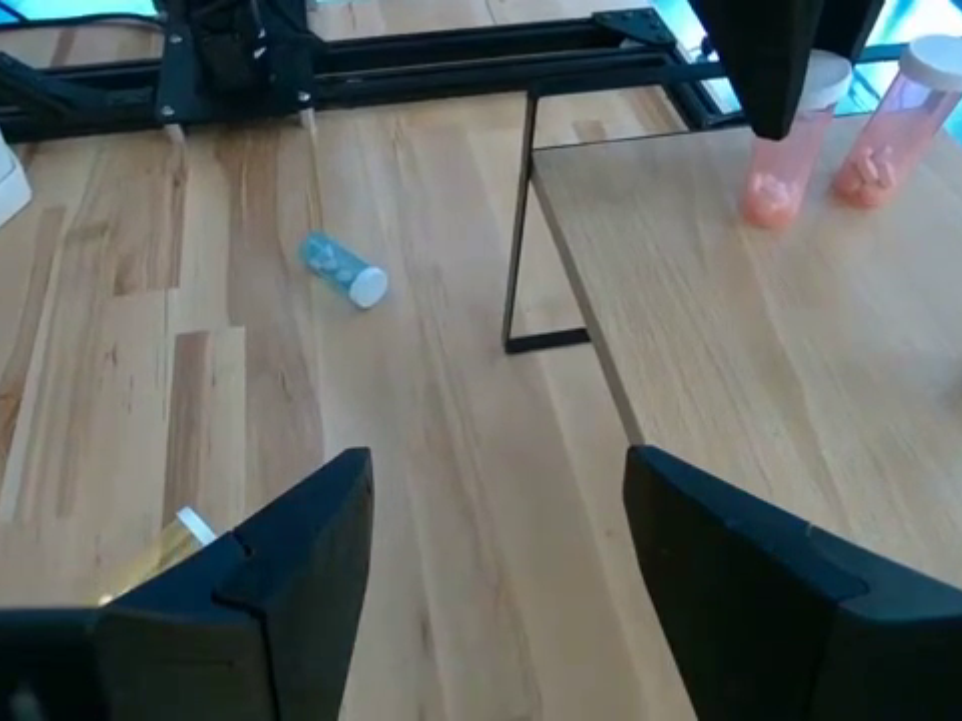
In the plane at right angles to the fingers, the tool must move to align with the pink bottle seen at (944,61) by 163 millimetres right and 75 millimetres up.
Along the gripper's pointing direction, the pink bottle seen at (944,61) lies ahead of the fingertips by 153 millimetres.
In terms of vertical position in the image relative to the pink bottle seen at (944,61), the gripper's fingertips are further down.
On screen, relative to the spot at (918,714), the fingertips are higher.
